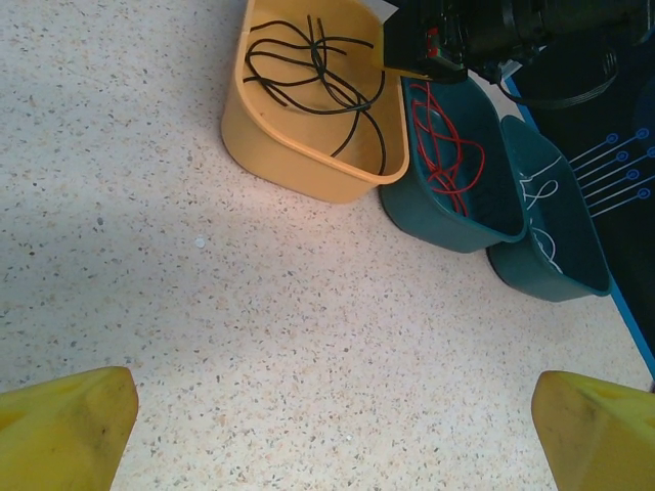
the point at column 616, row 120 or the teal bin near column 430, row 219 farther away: The point at column 616, row 120
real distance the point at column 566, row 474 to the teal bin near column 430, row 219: 30.5 centimeters
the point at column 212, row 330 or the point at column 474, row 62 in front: The point at column 212, row 330
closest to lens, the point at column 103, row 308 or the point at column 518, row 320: The point at column 103, row 308
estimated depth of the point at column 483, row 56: 29.4 centimeters
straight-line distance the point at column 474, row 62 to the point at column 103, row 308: 30.9 centimeters
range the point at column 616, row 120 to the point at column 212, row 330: 76.6 centimeters
